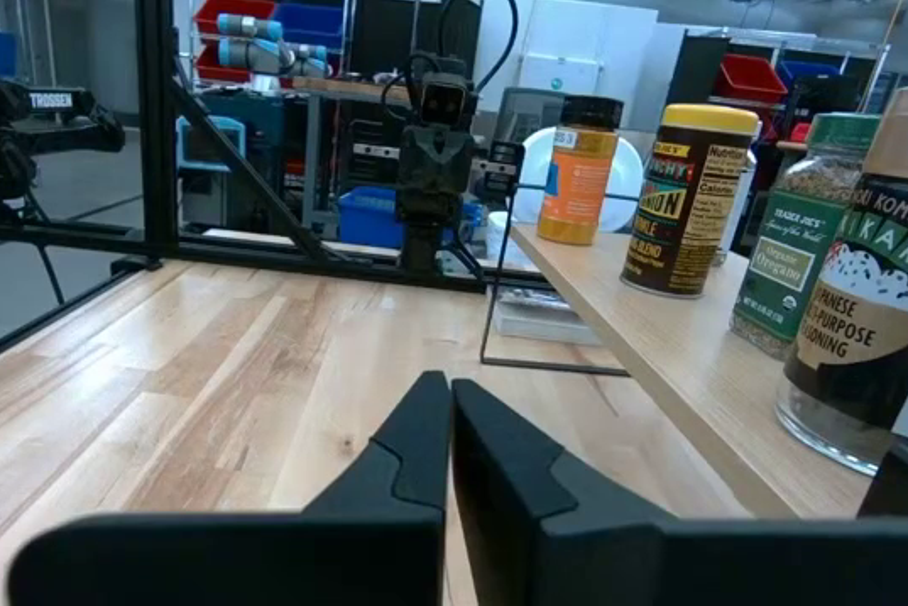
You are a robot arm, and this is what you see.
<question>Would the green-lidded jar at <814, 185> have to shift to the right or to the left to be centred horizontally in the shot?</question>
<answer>left</answer>
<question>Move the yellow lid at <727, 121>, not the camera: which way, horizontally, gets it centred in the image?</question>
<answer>left</answer>
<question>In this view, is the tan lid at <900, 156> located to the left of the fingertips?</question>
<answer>no</answer>
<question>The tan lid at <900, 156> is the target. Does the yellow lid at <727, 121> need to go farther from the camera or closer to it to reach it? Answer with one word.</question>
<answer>closer</answer>
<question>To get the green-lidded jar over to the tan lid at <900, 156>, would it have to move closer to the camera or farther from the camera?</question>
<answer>closer</answer>
